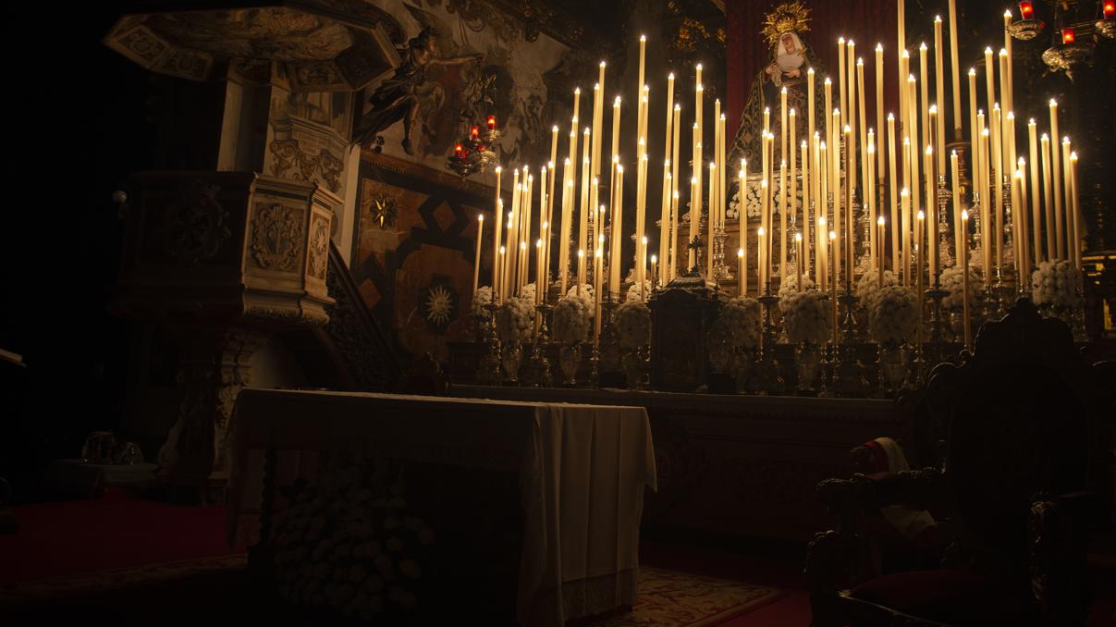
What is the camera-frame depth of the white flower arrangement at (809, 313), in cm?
474.2
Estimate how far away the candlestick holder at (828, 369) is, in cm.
464.1
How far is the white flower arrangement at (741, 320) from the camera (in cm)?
502.7
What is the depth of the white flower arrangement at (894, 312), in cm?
445.7
